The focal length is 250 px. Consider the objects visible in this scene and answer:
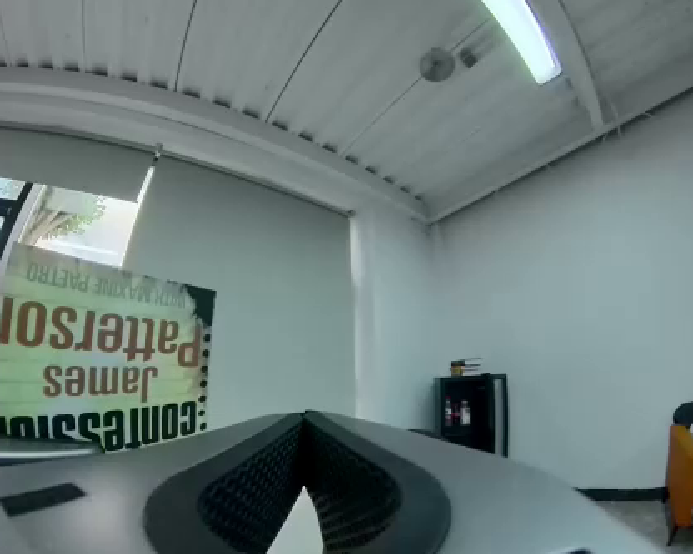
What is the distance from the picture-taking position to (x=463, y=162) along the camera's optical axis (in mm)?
2227

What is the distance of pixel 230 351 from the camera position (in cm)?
136.5

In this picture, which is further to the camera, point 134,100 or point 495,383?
point 495,383

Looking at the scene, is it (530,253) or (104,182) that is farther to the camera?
(530,253)

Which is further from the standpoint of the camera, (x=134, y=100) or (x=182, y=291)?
(x=134, y=100)

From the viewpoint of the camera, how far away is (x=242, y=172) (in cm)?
176.7

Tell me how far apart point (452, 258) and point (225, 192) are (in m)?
2.257

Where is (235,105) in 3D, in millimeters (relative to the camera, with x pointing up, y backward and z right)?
(1272, -1532, -760)

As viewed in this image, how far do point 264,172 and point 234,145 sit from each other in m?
0.301

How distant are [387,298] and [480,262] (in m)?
1.081

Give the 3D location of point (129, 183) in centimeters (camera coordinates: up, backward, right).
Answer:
(64.7, -123.6, -139.3)

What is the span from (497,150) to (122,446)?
2813mm

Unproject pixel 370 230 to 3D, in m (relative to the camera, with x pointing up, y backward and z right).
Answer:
(0.411, -2.226, 0.217)

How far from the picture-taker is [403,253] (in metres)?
2.425

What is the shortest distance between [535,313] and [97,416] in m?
2.531

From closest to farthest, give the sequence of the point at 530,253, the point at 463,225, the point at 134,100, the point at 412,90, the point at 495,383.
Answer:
the point at 134,100, the point at 412,90, the point at 495,383, the point at 530,253, the point at 463,225

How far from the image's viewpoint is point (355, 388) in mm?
1847

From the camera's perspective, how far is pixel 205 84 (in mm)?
1318

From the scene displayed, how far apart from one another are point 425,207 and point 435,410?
6.809ft

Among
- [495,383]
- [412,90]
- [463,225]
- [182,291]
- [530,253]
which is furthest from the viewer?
[463,225]

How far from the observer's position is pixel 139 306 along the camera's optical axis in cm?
17.9

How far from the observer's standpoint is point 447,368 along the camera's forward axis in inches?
91.87

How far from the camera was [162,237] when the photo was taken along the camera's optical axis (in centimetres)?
129.5
